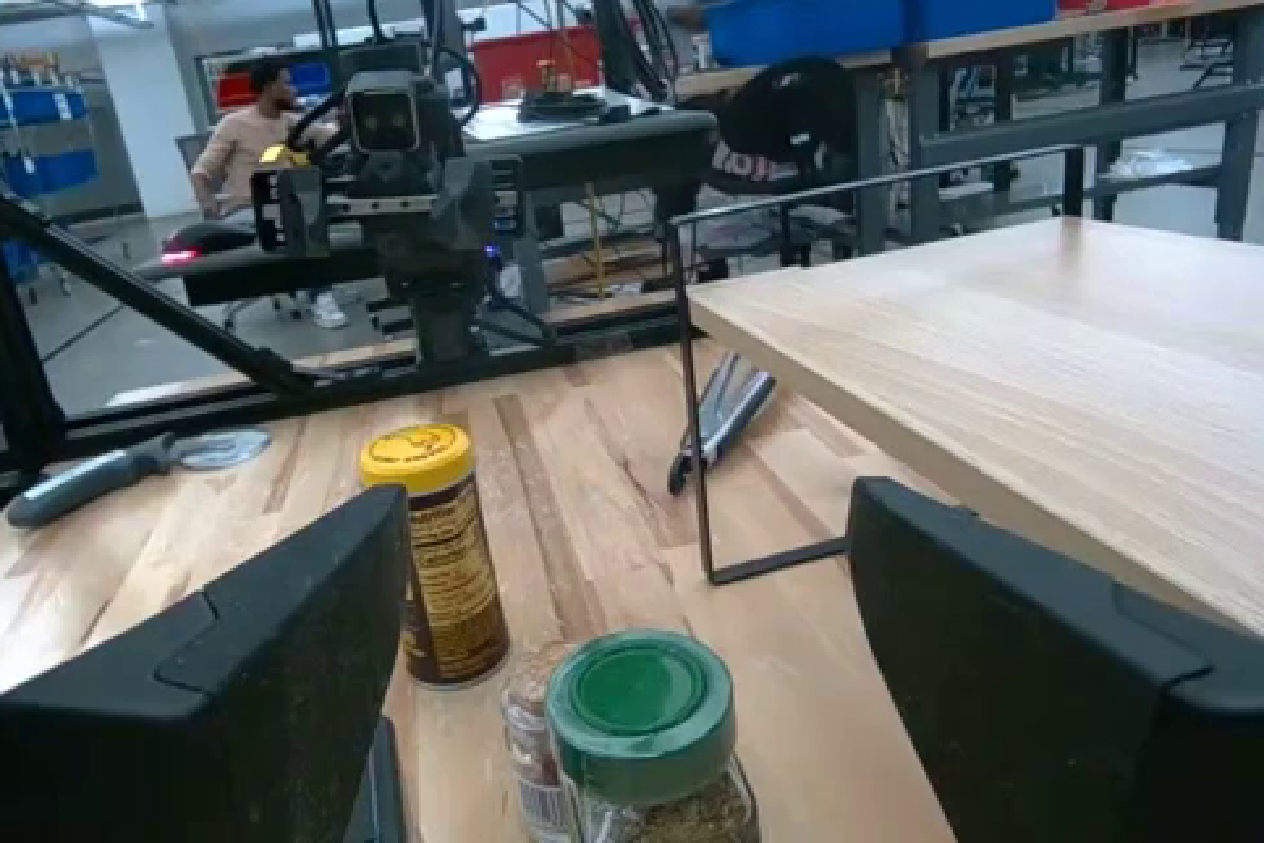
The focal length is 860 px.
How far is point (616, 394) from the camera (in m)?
0.69
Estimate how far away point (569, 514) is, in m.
0.51
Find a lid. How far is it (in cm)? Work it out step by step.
Pixel: (642, 716)
Endpoints: (548, 717), (734, 717)
Apparent size = 734 - 548 = 186 px
True size ≈ 4.2 cm
Depth = focal length · true size / apparent size = 860 · 4.2 / 186 = 19.4 cm
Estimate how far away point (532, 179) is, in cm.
114.2
